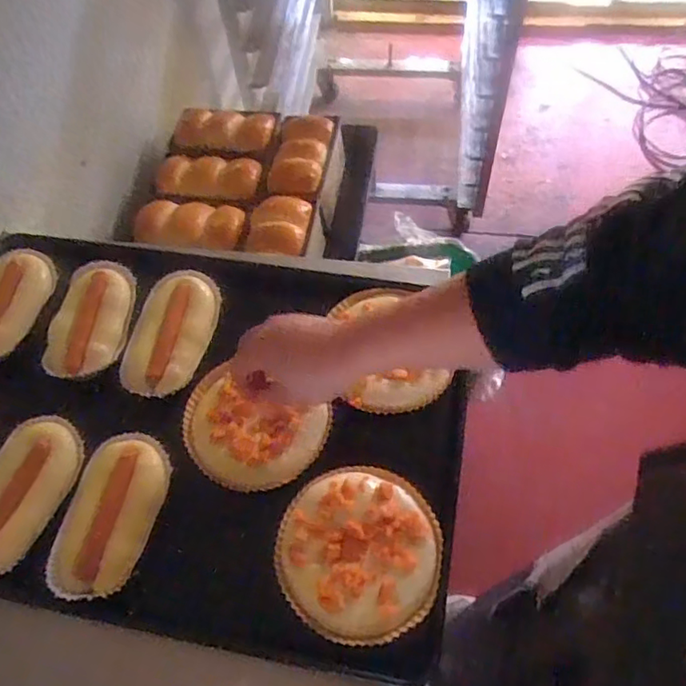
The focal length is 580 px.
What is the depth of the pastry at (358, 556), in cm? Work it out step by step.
Endpoints: (358, 466), (358, 646)
True size ≈ 16.4 cm
Apparent size = 646 - 466 = 180 px
Depth = focal length × true size / apparent size = 580 × 16.4 / 180 = 52.8 cm
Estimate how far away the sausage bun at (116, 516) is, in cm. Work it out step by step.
Endpoints: (145, 434), (76, 600)
True size ≈ 17.3 cm
Apparent size = √((145 - 76)² + (600 - 434)²) = 180 px
Depth = focal length × true size / apparent size = 580 × 17.3 / 180 = 55.7 cm
